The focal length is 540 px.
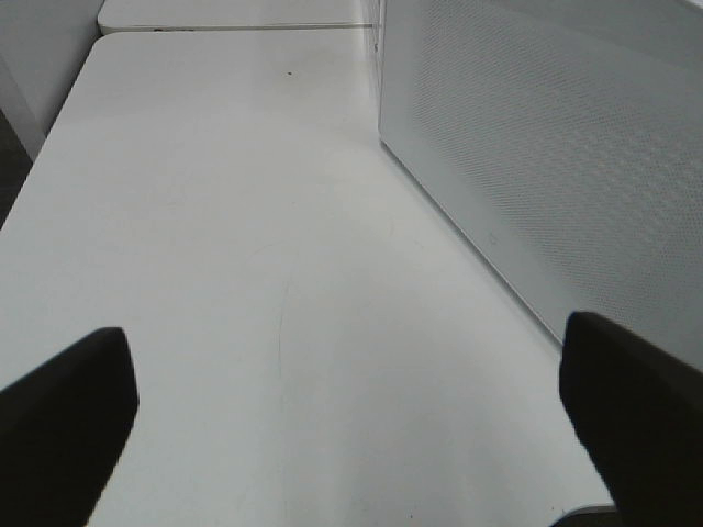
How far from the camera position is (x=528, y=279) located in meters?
0.408

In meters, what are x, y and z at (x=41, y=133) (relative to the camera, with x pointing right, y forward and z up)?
(-0.327, 0.581, 0.113)

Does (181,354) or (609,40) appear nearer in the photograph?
(609,40)

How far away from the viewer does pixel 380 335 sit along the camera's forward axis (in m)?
0.410

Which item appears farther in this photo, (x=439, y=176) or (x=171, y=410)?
(x=439, y=176)

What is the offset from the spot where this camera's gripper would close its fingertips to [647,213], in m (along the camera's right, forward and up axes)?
(0.156, 0.166, 0.045)

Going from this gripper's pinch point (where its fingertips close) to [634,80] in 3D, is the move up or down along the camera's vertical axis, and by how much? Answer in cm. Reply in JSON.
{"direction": "up", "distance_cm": 10.9}

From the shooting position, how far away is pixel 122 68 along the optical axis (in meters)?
0.640

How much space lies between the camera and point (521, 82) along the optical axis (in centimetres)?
33.6

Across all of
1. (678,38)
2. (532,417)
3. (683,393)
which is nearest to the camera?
(683,393)

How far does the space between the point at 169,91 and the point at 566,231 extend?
459 millimetres

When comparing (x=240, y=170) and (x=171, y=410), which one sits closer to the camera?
(x=171, y=410)

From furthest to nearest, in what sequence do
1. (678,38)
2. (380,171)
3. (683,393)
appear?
(380,171), (678,38), (683,393)

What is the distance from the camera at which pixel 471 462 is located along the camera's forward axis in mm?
351

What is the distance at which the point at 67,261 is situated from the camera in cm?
45.5

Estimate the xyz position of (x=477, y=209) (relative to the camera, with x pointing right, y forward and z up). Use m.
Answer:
(0.102, 0.433, 0.024)

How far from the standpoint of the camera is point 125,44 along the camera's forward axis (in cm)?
67.6

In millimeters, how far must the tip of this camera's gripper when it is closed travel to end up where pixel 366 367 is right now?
279

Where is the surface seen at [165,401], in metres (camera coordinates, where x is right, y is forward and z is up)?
(-0.127, 0.376, -0.111)

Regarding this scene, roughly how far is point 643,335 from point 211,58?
0.549 m

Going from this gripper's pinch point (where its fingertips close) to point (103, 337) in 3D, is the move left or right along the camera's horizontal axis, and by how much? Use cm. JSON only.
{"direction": "left", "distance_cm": 5.0}

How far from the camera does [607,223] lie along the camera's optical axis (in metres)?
0.314

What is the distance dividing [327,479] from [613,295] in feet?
0.687

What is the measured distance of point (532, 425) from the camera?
36.7 cm

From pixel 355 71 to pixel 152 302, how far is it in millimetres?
363

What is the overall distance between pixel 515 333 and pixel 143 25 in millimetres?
594

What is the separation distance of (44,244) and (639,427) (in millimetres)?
486
